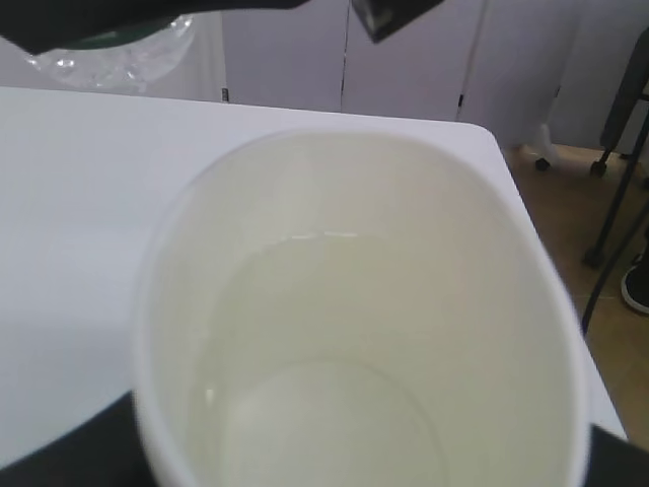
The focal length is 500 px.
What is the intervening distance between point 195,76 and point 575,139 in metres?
1.050

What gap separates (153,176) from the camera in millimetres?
423

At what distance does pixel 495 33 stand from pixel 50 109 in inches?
41.26

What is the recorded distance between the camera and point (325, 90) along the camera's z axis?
1295mm

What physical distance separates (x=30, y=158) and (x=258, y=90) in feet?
2.978

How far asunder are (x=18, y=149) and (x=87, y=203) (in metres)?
0.116

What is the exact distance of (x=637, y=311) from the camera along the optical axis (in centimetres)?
107.5

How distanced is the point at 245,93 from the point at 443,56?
509mm

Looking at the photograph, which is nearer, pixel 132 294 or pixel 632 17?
pixel 132 294

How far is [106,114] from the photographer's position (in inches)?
19.87

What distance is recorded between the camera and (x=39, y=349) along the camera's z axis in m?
0.281

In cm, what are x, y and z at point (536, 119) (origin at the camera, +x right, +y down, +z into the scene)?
(58.0, -29.4, 137.2)

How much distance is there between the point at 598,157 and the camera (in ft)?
4.898

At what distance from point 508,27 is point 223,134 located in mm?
976

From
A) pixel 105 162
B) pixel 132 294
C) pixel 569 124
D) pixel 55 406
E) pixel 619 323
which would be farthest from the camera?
pixel 569 124

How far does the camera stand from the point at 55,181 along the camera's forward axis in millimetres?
408

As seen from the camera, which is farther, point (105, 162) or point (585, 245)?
point (585, 245)

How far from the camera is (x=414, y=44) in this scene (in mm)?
1226

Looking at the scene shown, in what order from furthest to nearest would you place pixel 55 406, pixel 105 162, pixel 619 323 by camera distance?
pixel 619 323, pixel 105 162, pixel 55 406

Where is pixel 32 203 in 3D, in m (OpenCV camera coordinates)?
(-0.222, -0.018, 0.384)

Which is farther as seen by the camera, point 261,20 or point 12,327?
point 261,20

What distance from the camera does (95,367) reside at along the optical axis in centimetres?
27.4

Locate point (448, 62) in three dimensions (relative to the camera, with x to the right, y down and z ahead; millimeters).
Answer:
(312, -413, 1260)
